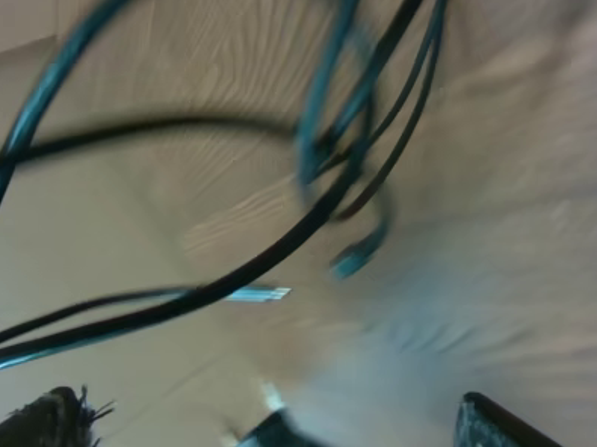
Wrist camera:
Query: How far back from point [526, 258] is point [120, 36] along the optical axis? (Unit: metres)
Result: Around 0.282 meters
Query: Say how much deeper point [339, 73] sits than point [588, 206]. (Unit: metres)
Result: Around 0.084 meters
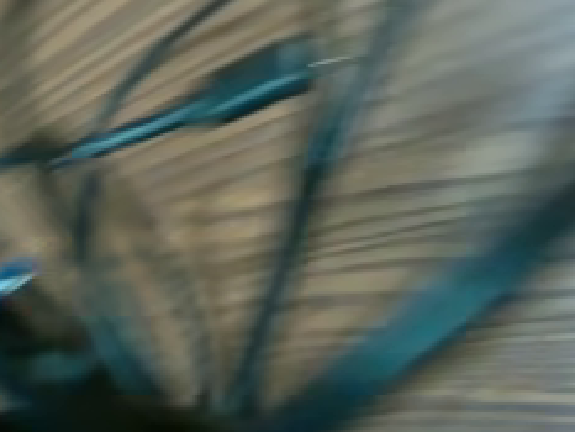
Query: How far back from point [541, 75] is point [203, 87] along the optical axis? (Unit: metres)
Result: Around 0.059 meters
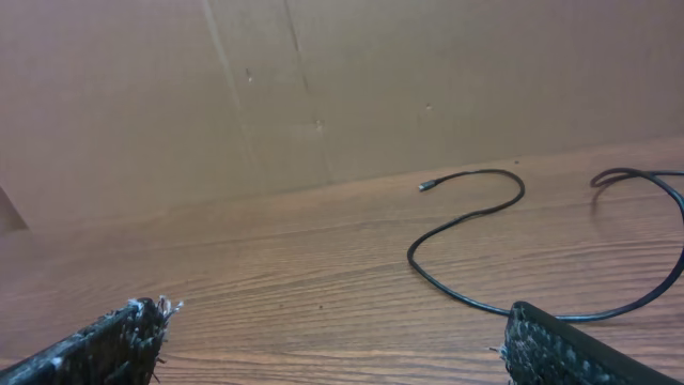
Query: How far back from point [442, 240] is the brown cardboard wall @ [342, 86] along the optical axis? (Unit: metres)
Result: Around 0.159 meters
